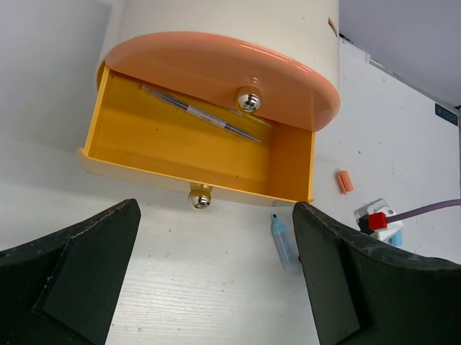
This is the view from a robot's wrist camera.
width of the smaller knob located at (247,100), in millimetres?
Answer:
20 mm
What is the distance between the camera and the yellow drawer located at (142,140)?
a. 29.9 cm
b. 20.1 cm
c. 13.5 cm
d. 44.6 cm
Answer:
a
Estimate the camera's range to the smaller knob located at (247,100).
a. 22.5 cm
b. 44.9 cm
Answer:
a
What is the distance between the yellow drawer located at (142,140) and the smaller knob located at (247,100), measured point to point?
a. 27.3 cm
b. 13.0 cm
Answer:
b
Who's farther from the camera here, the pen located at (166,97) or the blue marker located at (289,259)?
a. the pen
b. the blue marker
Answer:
b
